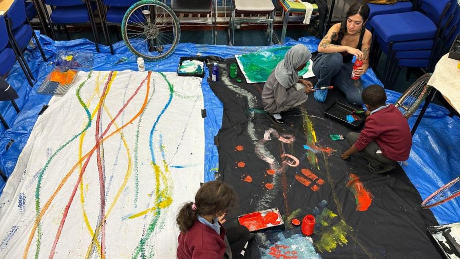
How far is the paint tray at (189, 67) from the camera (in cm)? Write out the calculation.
Edge pixels: (177, 70), (204, 70)
Actual size ≈ 33.1 cm
Size in pixels = 204 − 177 = 27 px
Focal length ≈ 310 px
Distance from the camera = focal length × actual size ÷ size in pixels = 310 × 33.1 ÷ 27 = 380.0 cm
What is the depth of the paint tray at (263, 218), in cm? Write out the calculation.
Edge pixels: (240, 224), (280, 215)
Actual size ≈ 29.7 cm
Size in pixels = √((280 − 240)² + (224 − 215)²) = 41 px
Distance from the camera = focal length × actual size ÷ size in pixels = 310 × 29.7 ÷ 41 = 224.6 cm
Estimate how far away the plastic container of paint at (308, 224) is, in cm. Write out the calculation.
Edge pixels: (310, 214), (305, 236)
Actual size ≈ 15.1 cm
Size in pixels = √((310 − 305)² + (236 − 214)²) = 23 px
Distance from the camera = focal length × actual size ÷ size in pixels = 310 × 15.1 ÷ 23 = 203.5 cm
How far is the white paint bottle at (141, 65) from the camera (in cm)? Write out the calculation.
Edge pixels: (139, 57), (141, 71)
Actual size ≈ 16.9 cm
Size in pixels = √((141 − 139)² + (71 − 57)²) = 14 px
Distance from the camera = focal length × actual size ÷ size in pixels = 310 × 16.9 ÷ 14 = 374.2 cm
